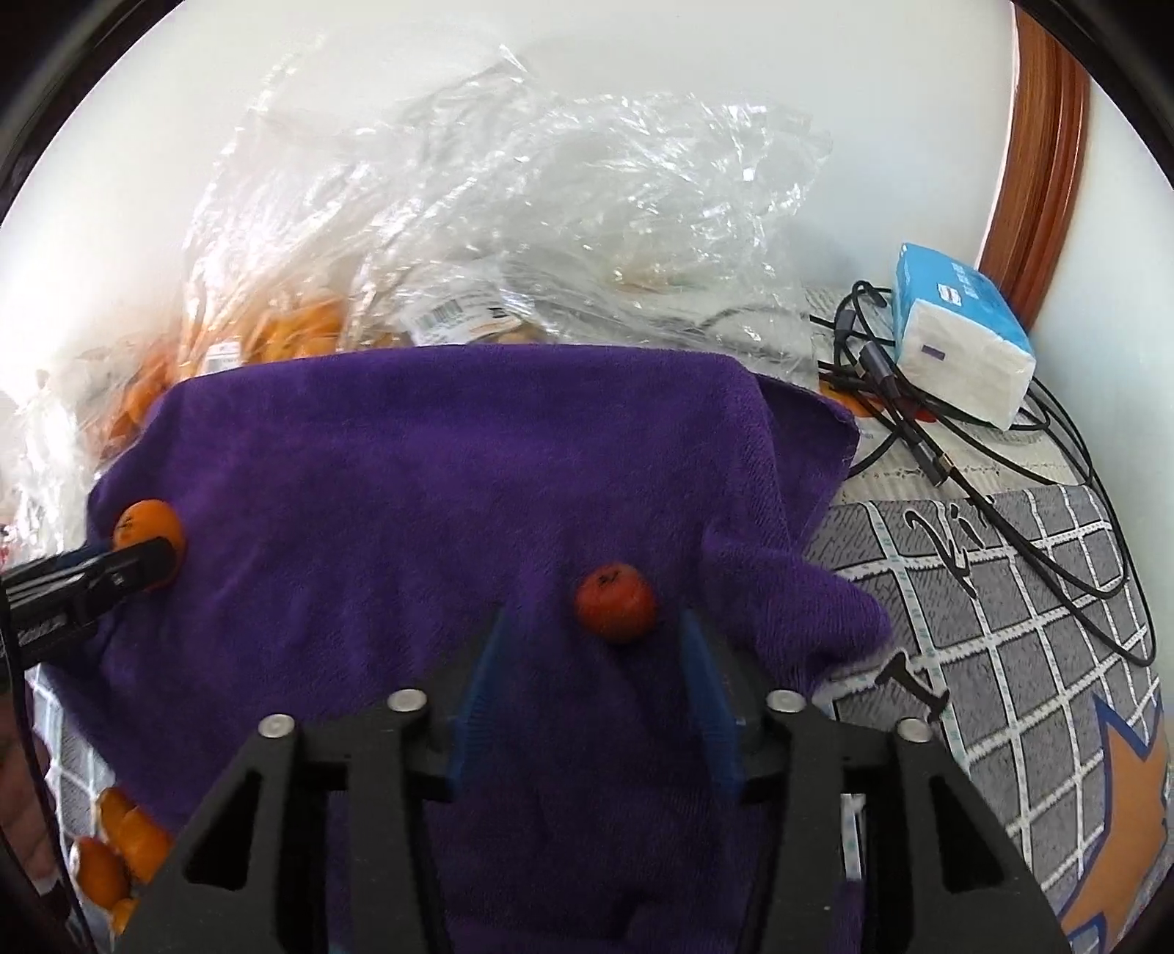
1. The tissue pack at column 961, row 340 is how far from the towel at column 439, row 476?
roughly 27.6cm
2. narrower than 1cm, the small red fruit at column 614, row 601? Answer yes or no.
no
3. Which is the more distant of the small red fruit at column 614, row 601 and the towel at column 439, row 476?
The towel is the more distant one.
